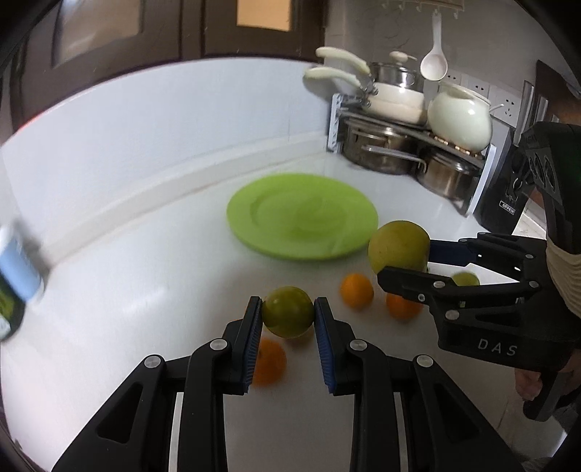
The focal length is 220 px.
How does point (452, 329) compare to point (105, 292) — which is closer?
point (452, 329)

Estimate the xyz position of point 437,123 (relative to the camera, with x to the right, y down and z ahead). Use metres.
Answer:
(0.302, -0.248, 0.328)

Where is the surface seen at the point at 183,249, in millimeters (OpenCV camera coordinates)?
(-140, 4, 275)

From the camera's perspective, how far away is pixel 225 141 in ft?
1.266

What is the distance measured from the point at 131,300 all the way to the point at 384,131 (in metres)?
0.541

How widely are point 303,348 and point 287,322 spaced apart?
0.089 metres

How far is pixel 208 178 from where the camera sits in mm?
391

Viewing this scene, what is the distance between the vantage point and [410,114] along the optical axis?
382 millimetres

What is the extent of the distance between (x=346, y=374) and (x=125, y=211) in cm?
39.3

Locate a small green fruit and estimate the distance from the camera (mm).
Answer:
[287,317], 112 mm

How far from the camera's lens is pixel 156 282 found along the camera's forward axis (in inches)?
9.13

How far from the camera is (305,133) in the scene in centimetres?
51.1

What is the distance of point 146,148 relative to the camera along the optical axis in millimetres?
288

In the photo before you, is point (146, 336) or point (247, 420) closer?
point (247, 420)

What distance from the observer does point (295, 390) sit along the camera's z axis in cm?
15.6

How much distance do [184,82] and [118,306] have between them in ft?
1.136

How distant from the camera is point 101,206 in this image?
272mm

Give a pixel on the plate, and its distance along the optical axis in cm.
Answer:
[254,222], 30.2 cm

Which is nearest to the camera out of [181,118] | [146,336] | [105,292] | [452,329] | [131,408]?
[131,408]
